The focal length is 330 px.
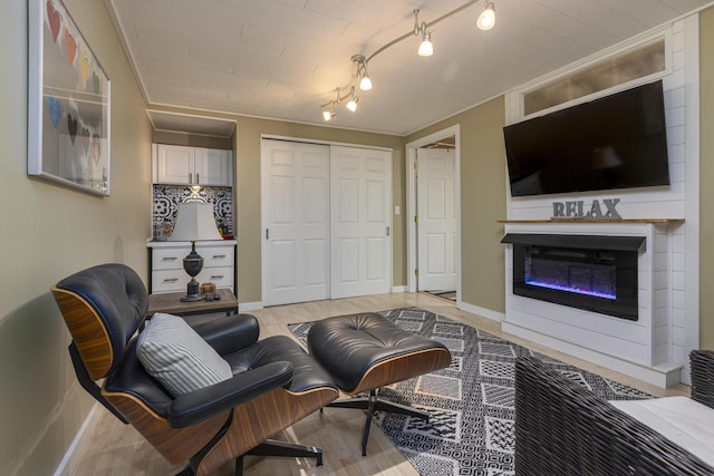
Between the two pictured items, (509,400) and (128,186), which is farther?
(128,186)

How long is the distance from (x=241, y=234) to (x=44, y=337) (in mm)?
2911

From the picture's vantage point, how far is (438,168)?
521 cm

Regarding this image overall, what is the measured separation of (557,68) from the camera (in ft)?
9.72

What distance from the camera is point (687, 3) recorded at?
2117 mm

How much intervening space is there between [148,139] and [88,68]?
2.58 metres

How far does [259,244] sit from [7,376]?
3239mm

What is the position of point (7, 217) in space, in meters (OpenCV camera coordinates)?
(-1.06, -0.06, 1.01)

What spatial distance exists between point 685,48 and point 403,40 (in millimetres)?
1912

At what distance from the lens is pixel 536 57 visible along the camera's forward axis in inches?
108

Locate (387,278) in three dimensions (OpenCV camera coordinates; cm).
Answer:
(47, 62, 511)

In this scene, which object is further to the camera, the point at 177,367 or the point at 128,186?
the point at 128,186

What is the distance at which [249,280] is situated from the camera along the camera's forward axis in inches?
164

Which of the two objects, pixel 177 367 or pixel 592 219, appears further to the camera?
pixel 592 219

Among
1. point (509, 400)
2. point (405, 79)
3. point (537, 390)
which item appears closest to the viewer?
point (537, 390)

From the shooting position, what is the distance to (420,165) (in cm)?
512

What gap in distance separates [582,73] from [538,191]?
1059 mm

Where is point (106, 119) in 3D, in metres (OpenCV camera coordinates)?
(-1.49, -0.70, 1.96)

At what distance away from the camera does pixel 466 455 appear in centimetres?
156

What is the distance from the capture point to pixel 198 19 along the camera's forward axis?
2.21 meters

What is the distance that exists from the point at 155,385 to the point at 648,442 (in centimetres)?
135

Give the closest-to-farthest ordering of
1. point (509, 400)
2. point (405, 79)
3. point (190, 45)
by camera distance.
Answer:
point (509, 400), point (190, 45), point (405, 79)

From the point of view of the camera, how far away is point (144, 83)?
3180mm
